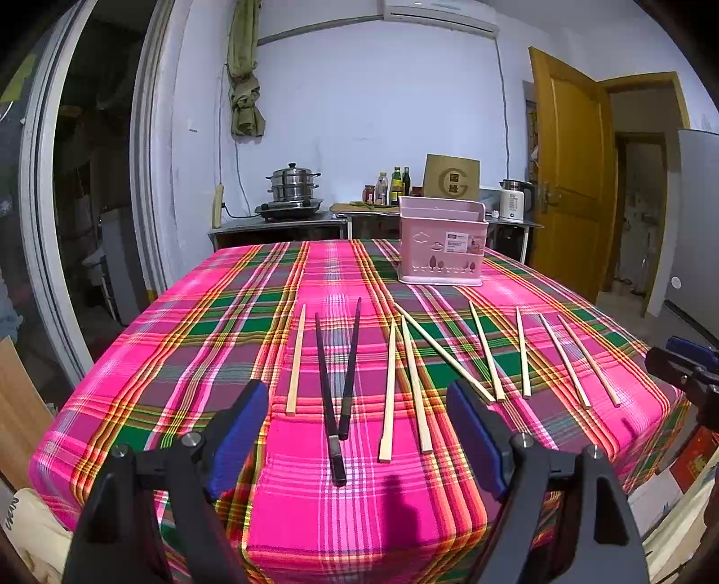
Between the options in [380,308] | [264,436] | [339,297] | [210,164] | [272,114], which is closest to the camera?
[264,436]

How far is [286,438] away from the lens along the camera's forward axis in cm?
17.5

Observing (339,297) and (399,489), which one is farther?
(339,297)

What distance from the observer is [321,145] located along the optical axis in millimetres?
1544

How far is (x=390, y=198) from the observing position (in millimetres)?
1656

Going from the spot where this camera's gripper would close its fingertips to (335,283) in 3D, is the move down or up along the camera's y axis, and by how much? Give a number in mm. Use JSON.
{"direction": "up", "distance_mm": 75}

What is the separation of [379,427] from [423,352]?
0.108 m

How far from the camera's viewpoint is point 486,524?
0.353ft

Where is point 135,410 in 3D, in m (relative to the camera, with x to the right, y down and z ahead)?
(-0.198, 0.092, 0.176)

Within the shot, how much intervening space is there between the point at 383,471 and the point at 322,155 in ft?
5.907

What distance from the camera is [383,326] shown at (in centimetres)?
32.1

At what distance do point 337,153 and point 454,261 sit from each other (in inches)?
58.39

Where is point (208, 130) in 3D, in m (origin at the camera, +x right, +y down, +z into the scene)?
(-0.775, -0.937, 1.083)

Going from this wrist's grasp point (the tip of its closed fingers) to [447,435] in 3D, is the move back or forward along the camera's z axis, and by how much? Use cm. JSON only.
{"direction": "forward", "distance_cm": 4.5}

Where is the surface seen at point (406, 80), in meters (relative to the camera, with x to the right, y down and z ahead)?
(0.337, -1.497, 1.329)

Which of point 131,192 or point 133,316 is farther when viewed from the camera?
point 133,316

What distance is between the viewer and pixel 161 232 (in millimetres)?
979

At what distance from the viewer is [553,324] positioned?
1.019 ft

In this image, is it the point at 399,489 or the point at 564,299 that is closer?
the point at 399,489

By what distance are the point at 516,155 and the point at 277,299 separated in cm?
199.6

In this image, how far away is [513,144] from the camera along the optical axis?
146.9 cm

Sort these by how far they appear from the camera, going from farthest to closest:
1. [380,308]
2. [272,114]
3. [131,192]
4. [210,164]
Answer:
[272,114] > [210,164] > [131,192] > [380,308]

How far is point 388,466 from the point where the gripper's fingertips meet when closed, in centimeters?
7.3

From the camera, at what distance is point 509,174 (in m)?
1.568

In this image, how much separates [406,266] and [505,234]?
156.2 centimetres

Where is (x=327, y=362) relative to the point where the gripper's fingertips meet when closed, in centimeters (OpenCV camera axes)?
(-2.6, 1.7, 12.9)

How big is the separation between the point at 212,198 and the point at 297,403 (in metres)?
1.429
